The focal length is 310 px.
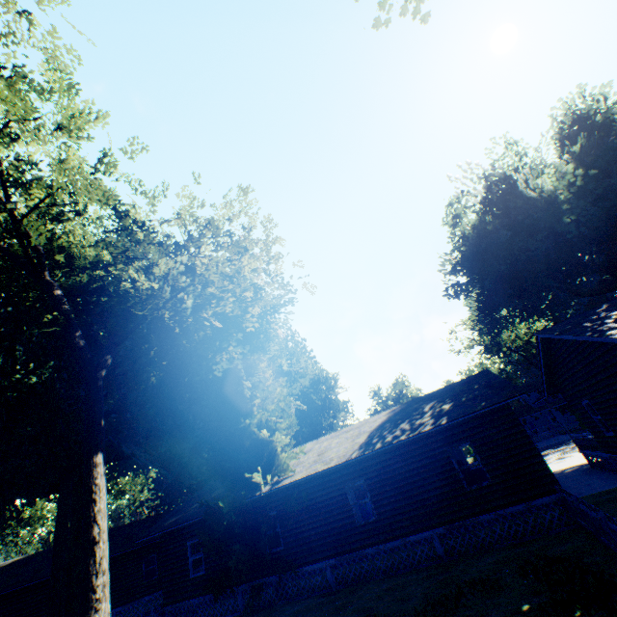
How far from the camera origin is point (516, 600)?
7.71m

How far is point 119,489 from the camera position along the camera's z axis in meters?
47.1

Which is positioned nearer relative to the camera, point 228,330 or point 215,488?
point 228,330

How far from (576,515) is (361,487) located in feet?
42.4

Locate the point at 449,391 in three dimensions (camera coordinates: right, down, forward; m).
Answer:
(7.73, 4.56, 16.88)

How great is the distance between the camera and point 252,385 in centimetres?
1798

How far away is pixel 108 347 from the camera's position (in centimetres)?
1162

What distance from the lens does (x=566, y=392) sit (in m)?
16.2

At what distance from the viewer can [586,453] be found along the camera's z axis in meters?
17.9

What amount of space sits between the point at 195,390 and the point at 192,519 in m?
7.43

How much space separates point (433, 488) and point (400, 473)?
1391mm

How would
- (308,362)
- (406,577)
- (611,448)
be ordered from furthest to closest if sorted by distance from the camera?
(308,362) → (611,448) → (406,577)

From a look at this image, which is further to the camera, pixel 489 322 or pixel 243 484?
pixel 489 322

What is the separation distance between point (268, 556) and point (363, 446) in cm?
634

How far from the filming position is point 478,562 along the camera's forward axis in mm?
10836

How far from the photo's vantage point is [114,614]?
902 inches

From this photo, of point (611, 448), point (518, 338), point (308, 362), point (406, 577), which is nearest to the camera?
point (406, 577)

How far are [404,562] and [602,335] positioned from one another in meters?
11.3

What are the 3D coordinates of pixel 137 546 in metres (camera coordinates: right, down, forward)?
(-13.56, 18.82, 24.44)

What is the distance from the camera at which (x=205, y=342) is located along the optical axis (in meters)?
12.8

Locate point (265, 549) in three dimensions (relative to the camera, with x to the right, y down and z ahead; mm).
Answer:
(-2050, 11540, 14742)

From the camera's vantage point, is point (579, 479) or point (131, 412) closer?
point (131, 412)

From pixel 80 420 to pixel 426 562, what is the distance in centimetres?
1640
